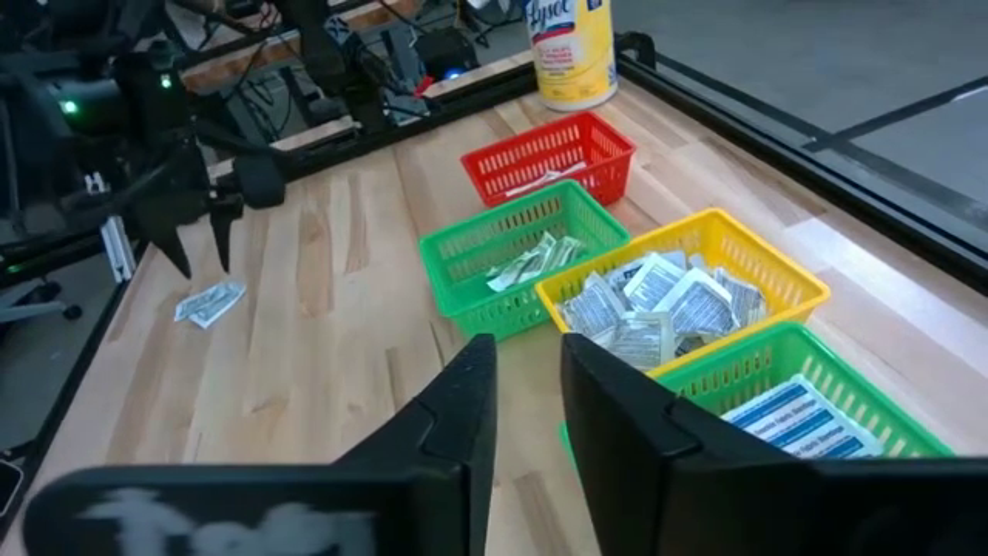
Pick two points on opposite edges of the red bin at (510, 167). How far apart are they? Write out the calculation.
Physical size: about 17.2 cm
Edge pixels: (462, 160), (630, 157)
Size in pixels = sqrt((630 - 462)^2 + (160 - 157)^2) = 168 px
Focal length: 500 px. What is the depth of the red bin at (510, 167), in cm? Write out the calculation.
Depth = focal length * physical size / size in pixels = 500 * 17.2 / 168 = 51.2 cm
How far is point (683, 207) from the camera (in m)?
0.461
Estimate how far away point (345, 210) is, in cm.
61.9
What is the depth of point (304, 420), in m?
0.390
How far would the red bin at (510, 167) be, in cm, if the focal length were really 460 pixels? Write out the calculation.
Depth = focal length * physical size / size in pixels = 460 * 17.2 / 168 = 47.1 cm
